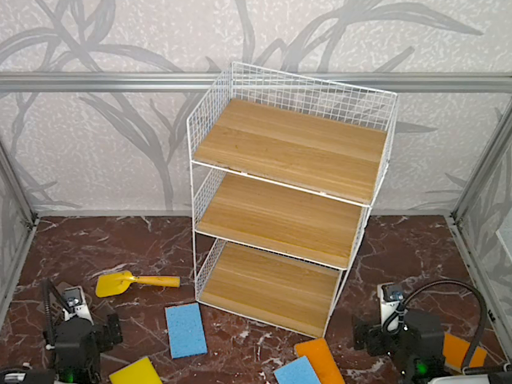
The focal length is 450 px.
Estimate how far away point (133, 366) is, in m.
0.930
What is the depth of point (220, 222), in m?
0.887
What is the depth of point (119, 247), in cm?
116.8
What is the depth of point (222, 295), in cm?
106.6
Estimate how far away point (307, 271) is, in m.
1.093
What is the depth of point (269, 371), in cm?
94.7
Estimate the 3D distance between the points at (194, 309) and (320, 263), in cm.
34.3
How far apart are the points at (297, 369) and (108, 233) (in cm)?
61.1
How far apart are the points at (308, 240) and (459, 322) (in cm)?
45.2
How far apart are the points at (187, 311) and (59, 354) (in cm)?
35.7
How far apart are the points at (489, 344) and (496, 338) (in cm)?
2.9
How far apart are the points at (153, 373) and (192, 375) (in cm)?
8.0
